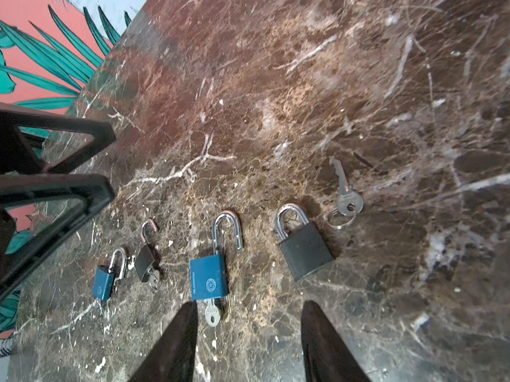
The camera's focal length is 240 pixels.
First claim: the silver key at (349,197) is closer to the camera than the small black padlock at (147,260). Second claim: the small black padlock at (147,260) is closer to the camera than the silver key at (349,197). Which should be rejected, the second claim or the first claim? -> the second claim
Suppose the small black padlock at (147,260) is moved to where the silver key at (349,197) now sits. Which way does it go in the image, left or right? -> right
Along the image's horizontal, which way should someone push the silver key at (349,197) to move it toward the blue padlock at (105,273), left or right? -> left
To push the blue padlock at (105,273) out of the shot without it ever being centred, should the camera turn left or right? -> right
